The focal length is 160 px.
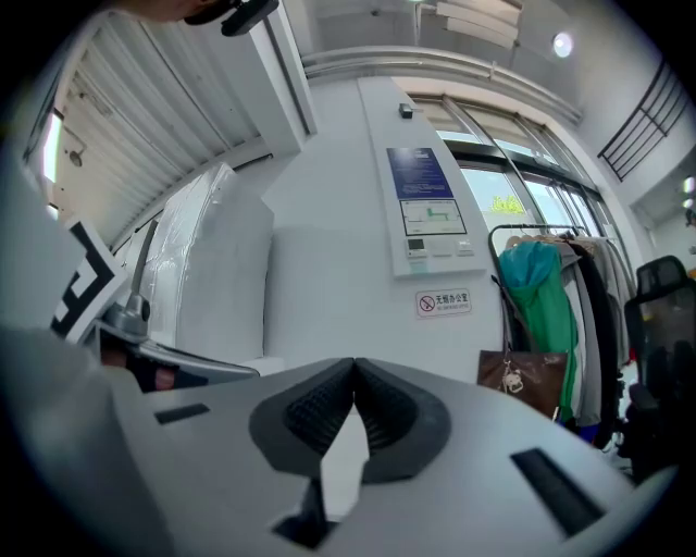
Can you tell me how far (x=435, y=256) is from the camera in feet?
2.10

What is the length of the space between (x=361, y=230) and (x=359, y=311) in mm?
380

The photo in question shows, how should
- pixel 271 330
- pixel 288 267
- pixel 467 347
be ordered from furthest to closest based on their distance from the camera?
1. pixel 288 267
2. pixel 271 330
3. pixel 467 347

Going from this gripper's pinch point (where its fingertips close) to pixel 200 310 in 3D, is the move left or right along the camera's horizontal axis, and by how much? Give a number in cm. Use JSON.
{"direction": "left", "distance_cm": 41.2}

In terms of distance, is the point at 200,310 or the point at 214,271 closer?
the point at 200,310

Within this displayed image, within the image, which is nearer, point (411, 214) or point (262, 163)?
point (411, 214)

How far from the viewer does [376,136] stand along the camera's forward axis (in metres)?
0.96

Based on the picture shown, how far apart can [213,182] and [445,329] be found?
0.99 m

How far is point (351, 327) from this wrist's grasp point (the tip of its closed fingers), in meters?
0.56

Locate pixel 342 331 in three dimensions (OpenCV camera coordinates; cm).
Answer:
(-4.0, 22.1, 64.4)

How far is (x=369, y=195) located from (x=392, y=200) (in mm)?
135

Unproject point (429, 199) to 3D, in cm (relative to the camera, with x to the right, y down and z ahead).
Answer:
(38.3, -38.5, 73.1)

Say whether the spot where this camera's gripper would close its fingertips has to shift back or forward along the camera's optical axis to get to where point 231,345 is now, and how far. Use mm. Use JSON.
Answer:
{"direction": "forward", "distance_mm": 332}

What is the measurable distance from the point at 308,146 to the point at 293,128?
0.597 ft

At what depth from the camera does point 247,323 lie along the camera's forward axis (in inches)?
20.54

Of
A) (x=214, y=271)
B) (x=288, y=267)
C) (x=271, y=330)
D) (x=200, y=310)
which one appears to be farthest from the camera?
(x=288, y=267)

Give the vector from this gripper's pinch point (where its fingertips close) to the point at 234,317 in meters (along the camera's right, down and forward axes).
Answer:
(-0.383, 0.081, 0.362)

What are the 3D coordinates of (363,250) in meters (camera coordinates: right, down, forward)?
(0.053, -0.118, 0.733)

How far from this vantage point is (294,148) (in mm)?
1017

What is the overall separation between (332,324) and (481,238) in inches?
30.70

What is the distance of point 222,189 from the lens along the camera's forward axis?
16.93 inches

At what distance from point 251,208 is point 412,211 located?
27.89 inches

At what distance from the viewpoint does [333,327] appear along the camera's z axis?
652 millimetres

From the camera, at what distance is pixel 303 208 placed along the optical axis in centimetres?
85.3

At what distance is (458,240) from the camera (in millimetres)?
646

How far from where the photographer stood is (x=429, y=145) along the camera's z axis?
86.7cm

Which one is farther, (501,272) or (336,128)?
(336,128)
